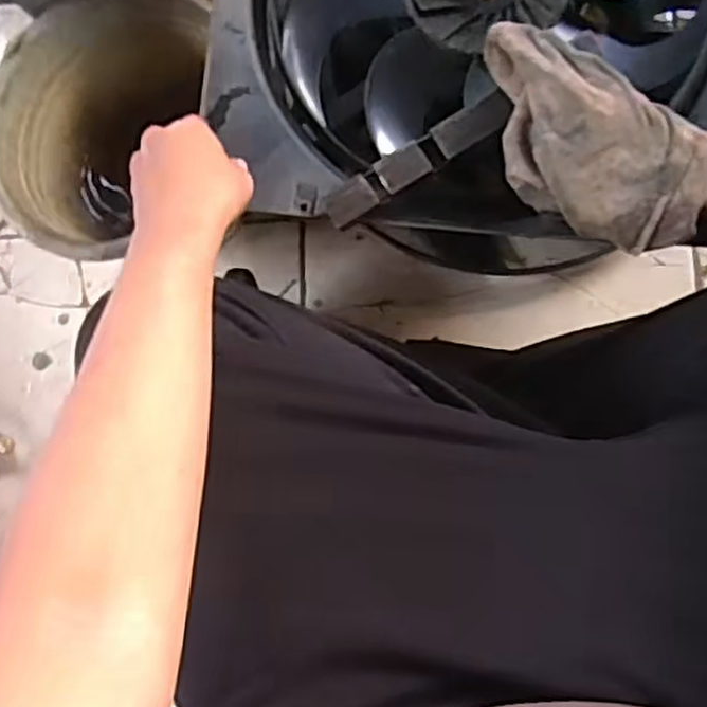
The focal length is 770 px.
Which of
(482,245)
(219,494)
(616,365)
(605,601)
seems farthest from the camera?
(482,245)

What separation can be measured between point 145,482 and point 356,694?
0.626 feet

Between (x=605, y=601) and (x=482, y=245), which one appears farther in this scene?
(x=482, y=245)

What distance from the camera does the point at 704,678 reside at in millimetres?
435

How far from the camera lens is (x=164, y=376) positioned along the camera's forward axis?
0.449 m

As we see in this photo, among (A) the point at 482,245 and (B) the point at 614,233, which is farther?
(A) the point at 482,245

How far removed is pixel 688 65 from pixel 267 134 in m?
0.338

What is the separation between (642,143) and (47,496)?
446 millimetres

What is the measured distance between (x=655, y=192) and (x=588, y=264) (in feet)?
0.760

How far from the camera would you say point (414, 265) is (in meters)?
0.792

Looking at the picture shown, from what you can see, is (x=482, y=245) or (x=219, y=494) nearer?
(x=219, y=494)

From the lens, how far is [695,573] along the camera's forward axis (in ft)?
1.511

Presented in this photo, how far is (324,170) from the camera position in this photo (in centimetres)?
63.5

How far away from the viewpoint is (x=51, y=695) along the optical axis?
1.144 feet

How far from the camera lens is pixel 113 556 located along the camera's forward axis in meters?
0.396

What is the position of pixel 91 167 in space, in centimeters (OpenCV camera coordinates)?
(-25.9, -18.7, 80.1)

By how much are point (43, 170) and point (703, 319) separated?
593mm

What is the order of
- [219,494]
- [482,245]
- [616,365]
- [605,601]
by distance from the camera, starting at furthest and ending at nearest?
[482,245] → [616,365] → [219,494] → [605,601]

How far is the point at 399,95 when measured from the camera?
2.131 feet

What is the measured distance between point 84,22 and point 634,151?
0.493 meters

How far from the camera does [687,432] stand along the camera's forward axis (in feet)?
1.618

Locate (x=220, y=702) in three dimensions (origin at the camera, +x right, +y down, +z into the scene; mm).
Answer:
(-83, 224, 505)

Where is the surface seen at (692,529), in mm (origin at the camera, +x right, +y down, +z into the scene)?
(214, 111, 469)
